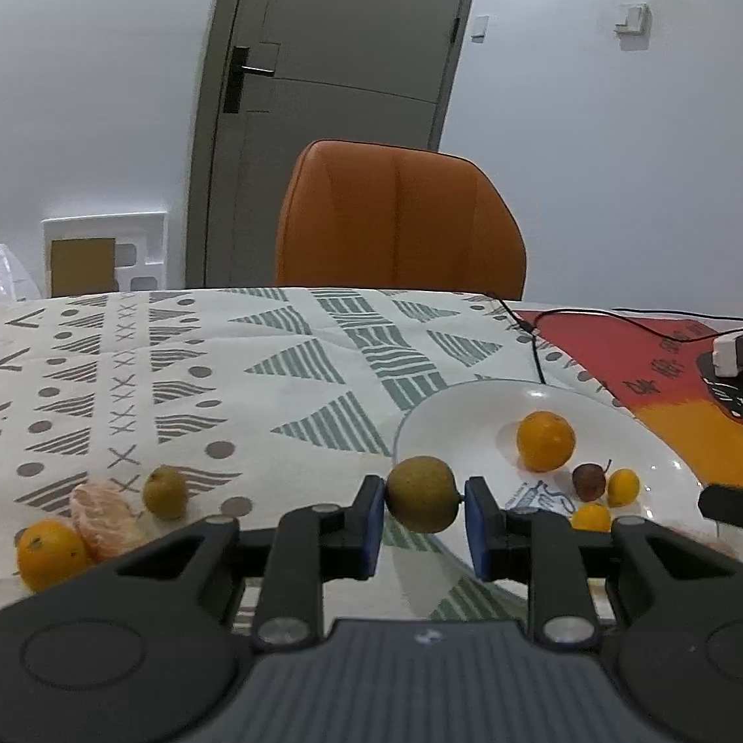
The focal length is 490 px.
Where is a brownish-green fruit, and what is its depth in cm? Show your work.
Location: (421, 494)
Edges: (424, 456), (424, 534)
Apparent size = 534 - 456 = 78 px
True size ≈ 2.3 cm
Depth = focal length · true size / apparent size = 490 · 2.3 / 78 = 14.4 cm
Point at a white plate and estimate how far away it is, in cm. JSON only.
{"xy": [464, 413], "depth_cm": 32.9}
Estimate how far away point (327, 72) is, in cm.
141.4
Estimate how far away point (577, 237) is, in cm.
117.6
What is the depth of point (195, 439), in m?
0.281
